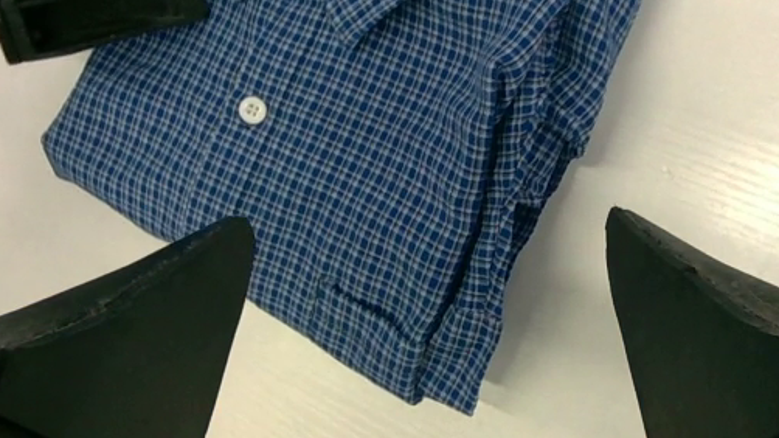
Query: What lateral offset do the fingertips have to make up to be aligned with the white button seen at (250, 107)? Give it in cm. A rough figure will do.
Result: Roughly 9 cm to the left.
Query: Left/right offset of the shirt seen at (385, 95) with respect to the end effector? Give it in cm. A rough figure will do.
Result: 2 cm to the left or so.
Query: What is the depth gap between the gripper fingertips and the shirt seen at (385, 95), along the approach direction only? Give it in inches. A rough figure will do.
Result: I'd say 4 in.
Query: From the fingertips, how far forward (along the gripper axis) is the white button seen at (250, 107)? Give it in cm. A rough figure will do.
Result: Estimated 12 cm.
